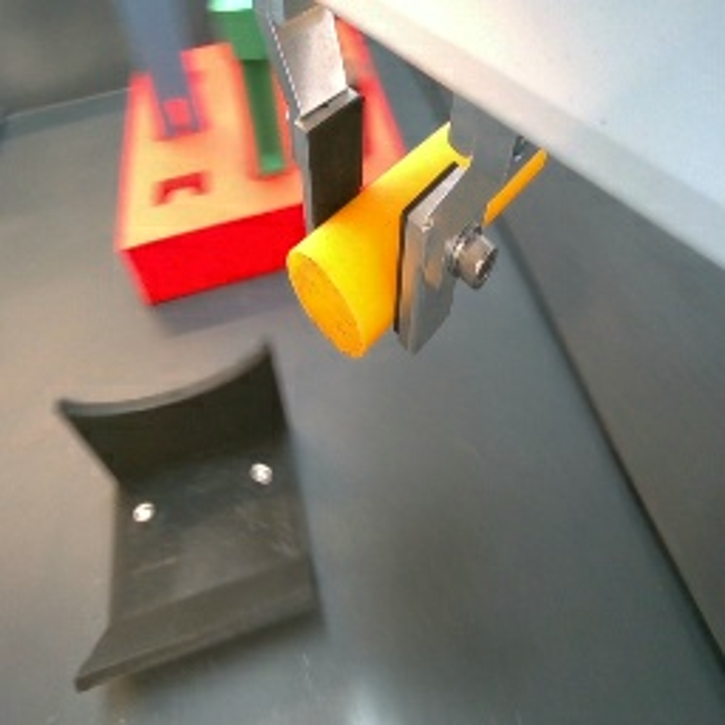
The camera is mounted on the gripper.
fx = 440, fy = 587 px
1. i need the depth for point (x=335, y=165)
Reply in plain English.
Looks like 5.2 inches.
2. Please tell me whether point (x=321, y=349) or point (x=437, y=281) is farther from the camera. Reply in plain English.
It would be point (x=321, y=349).
3. Which has the lower depth value, point (x=550, y=669) or point (x=103, y=259)? Reply in plain English.
I'd say point (x=550, y=669).
